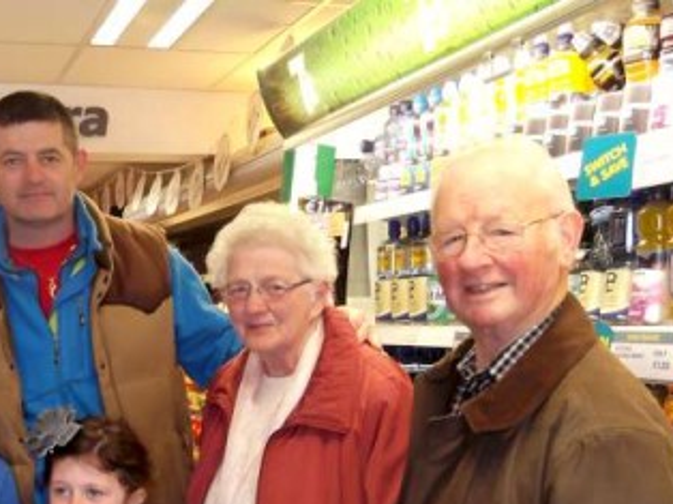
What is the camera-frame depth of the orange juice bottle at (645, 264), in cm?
236.1
